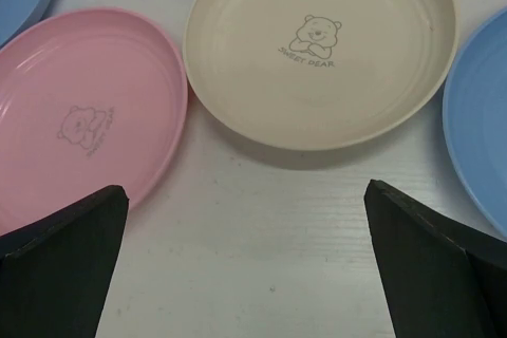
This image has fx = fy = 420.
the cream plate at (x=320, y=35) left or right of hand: right
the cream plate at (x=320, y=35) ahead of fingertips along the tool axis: 7.4 inches
